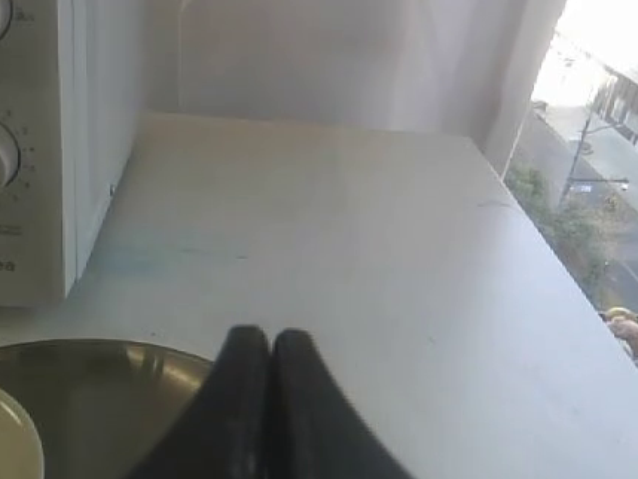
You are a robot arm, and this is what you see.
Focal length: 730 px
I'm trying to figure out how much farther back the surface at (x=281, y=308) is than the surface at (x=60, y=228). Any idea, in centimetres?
6.3 cm
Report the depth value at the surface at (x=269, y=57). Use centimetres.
71.4 cm
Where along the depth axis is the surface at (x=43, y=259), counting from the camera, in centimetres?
36.3 cm
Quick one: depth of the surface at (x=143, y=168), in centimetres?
56.6 cm
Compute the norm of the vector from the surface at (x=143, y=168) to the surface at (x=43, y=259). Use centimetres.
21.4 cm
